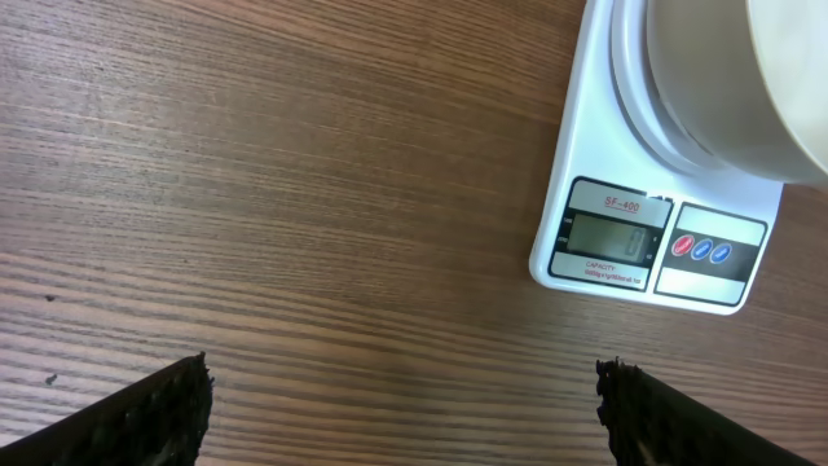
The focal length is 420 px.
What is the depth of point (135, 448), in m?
0.07
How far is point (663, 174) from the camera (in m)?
0.23
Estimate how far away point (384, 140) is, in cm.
21.5
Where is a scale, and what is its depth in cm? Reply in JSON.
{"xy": [660, 218], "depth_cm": 23.5}
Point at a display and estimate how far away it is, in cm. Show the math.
Position in the image: (613, 240)
Opposite edges: (604, 256), (612, 222)
Size in the image = √((612 − 604)² + (256 − 222)²) = 35 px
Real size ≈ 1.9 cm
Distance = focal length × real size ÷ size in the image = 420 × 1.9 ÷ 35 = 22.8 cm
